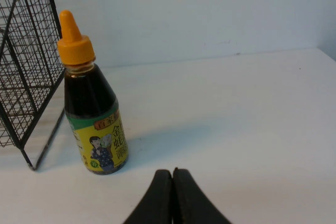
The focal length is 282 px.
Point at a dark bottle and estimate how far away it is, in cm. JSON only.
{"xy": [93, 105], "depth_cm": 27.5}
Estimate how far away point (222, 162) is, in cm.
33.7
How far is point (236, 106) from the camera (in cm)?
43.6
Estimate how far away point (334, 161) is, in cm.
32.2
